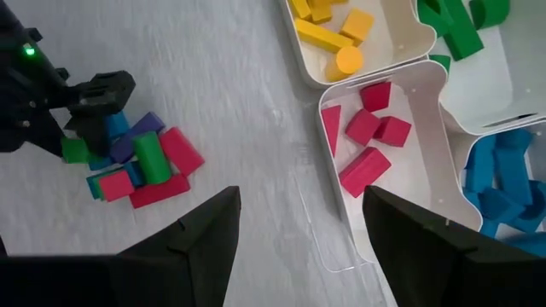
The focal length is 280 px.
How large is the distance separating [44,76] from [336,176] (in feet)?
0.97

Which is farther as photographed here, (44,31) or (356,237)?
(44,31)

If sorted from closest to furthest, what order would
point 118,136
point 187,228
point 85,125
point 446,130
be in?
point 187,228 → point 85,125 → point 446,130 → point 118,136

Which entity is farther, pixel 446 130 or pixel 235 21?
pixel 235 21

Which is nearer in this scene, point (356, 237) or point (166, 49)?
point (356, 237)

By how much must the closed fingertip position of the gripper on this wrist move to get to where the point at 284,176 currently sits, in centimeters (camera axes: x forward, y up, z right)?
(26.0, -1.3, 0.6)

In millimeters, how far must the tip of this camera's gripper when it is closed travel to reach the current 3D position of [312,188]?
266

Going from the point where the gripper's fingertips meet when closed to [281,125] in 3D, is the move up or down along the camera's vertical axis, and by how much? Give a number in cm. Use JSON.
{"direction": "up", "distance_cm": 5.4}

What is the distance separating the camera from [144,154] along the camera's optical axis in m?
0.33

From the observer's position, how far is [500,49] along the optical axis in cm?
35.5

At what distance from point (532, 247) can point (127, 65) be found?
22.27 inches

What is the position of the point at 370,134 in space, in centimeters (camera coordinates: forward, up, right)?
(34.0, 2.3, 12.0)

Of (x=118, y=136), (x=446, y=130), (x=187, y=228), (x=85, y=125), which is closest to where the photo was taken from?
(x=187, y=228)

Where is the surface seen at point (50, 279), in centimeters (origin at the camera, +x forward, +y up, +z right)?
(3.4, -1.6, -2.8)

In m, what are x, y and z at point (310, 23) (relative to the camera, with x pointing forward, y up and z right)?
(0.330, 0.155, 0.046)

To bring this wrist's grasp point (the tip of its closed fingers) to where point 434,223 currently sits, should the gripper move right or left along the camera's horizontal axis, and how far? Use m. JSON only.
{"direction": "right", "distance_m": 0.033}

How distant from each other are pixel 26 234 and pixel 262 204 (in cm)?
32.3

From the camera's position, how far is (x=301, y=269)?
1.234ft

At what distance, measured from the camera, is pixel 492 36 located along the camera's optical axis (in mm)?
355

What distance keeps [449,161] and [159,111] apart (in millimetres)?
361

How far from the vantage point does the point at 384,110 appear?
1.186 ft

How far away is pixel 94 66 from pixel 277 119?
251 millimetres

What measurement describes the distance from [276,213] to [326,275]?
0.356 ft

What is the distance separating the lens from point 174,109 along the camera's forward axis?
365 mm

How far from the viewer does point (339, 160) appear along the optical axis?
0.36 m

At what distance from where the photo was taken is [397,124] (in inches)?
13.05

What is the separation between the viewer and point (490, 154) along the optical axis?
1.138 ft
